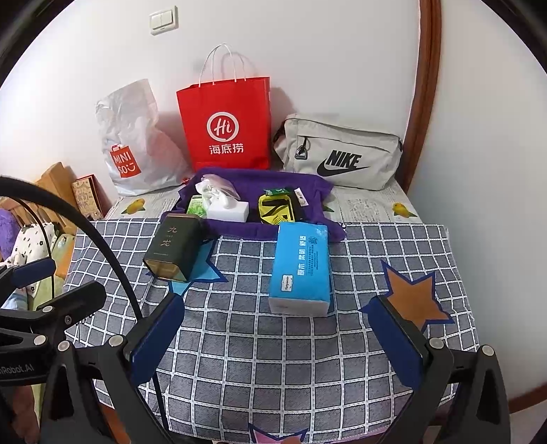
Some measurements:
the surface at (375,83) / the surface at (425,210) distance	0.463 meters
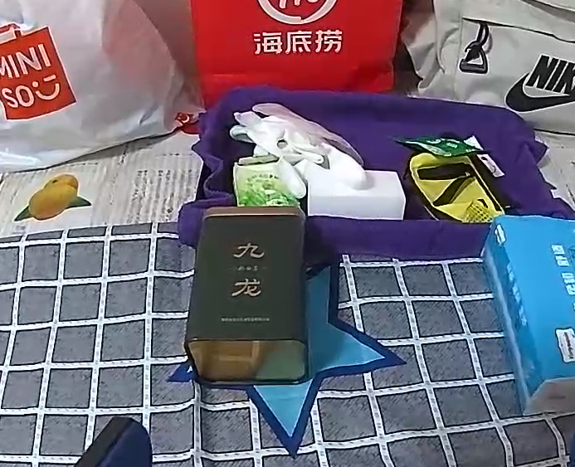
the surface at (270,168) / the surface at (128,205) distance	0.148 meters
